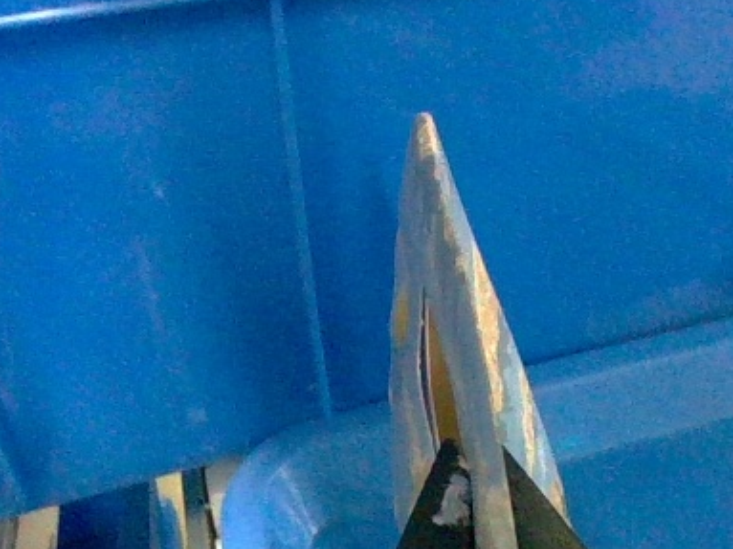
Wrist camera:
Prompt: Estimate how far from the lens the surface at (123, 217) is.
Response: 0.208 m.

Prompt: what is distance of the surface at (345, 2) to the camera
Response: 0.194 m.

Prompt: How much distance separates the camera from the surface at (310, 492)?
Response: 0.257 m.

